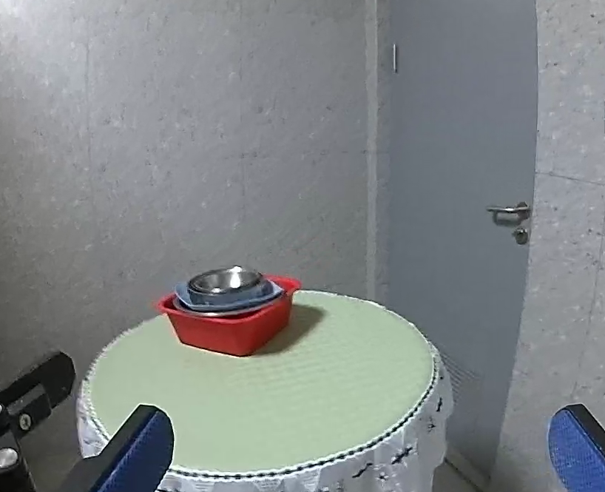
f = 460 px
[request] checking depth order, the spot at pixel x=213, y=222 or the spot at pixel x=410, y=459 nearer the camera?
[reply] spot at pixel x=410, y=459
[request] At what distance from the camera does the spot at pixel x=484, y=177 appear? I need it in meters. Digits only.
[reply] 1.36
[request] Distance from camera to the spot at pixel x=392, y=24: does it exceed 1 meter?
[reply] Yes
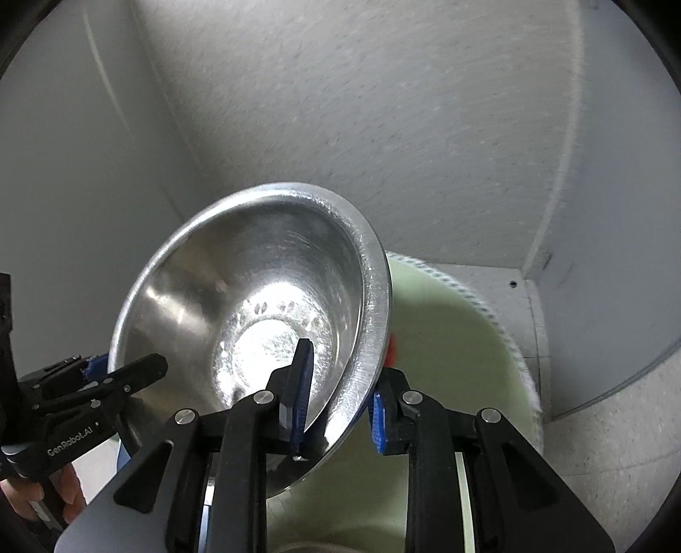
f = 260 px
[request] checking depth order, the spot at pixel x=329, y=101 or the spot at pixel x=198, y=154 nearer the camera?
[reply] spot at pixel x=329, y=101
[request] At what distance from the camera does the spot at pixel x=528, y=309 appear? I need it in meters. Digits only.
[reply] 1.16
[request] Distance from camera to the spot at pixel x=483, y=292: does it exceed 0.5 meters?
[reply] Yes
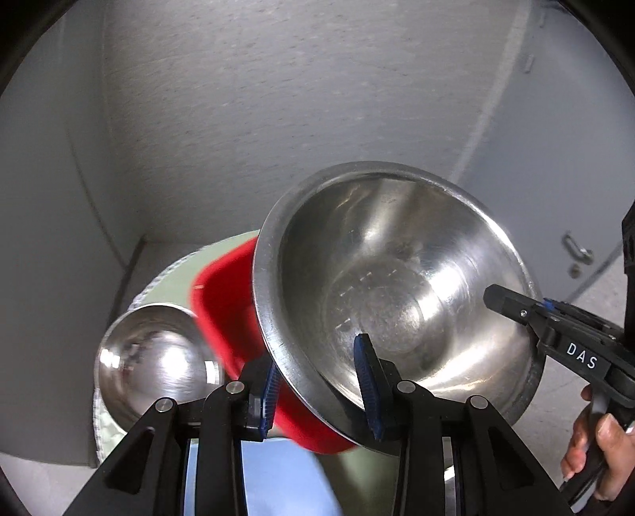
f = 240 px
[request] checking depth order, the spot at pixel x=127, y=273 or the spot at pixel x=478, y=100 nearer the camera?
[reply] spot at pixel x=478, y=100
[request] At what distance from the camera does the spot at pixel x=502, y=348 appear? I need it in meters. Digits only.
[reply] 0.12
[request] Distance from camera to the spot at pixel x=339, y=153: does it exceed 1.4 meters?
[reply] No
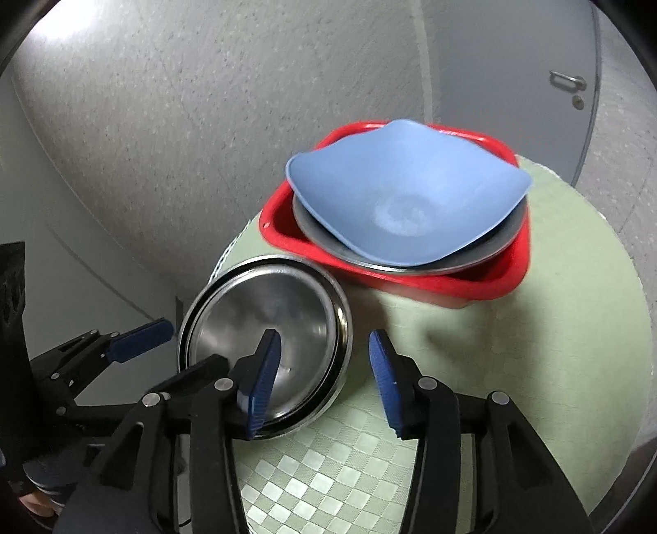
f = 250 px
[request] checking depth order, the spot at pixel x=399, y=478 or the spot at pixel x=190, y=259 nearer the camera?
[reply] spot at pixel x=399, y=478
[request] At what distance from the camera does the spot at pixel x=313, y=226 appear? I need it in meters. Digits only.
[reply] 0.20
[request] Distance from camera to the spot at pixel x=416, y=93: does it exceed 0.79 meters?
[reply] Yes
